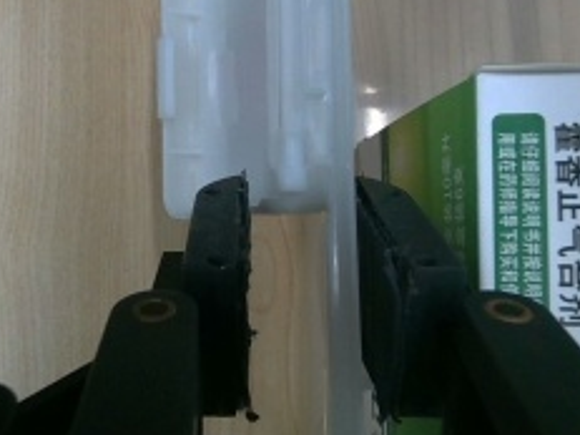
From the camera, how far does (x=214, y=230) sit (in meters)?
0.084

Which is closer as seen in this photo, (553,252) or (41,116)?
(553,252)

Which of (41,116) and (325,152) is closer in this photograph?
(325,152)

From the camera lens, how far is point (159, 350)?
6.2cm

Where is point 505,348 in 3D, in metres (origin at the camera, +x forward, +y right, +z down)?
(0.064, 0.024, 0.015)

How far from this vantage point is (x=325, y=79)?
0.273 feet

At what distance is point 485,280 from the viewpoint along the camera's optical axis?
3.64 inches

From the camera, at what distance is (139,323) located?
0.067 m

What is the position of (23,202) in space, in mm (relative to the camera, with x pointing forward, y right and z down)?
(177, -90, -5)

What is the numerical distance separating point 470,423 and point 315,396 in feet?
0.405

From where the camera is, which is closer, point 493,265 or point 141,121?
point 493,265

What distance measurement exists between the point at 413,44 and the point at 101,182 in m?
0.116

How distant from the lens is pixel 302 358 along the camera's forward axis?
18.5 centimetres

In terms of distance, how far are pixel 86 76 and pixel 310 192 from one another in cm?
13.4

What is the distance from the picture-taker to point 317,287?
0.606ft

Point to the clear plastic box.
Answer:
(332, 76)

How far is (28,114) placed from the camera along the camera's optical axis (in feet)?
0.582

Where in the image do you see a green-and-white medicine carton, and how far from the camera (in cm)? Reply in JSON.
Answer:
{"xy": [558, 237], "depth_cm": 9.3}
